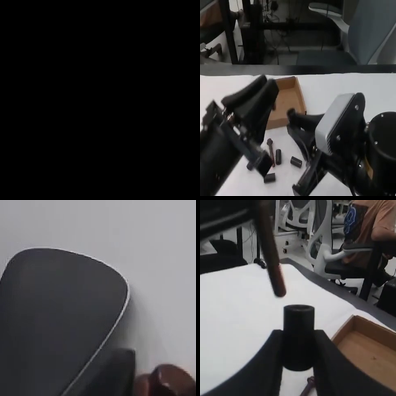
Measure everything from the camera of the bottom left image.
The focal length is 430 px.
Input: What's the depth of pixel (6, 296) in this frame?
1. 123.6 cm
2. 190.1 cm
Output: 1.
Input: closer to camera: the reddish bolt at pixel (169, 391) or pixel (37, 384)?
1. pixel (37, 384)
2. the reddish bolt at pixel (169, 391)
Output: 2.
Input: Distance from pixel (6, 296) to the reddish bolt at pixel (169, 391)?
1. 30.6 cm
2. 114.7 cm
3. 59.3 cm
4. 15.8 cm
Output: 2.
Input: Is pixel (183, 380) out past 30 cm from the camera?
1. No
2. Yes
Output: 1.
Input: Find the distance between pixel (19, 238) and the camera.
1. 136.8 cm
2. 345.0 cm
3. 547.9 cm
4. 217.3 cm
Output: 1.
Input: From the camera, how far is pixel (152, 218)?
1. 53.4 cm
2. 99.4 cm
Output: 2.
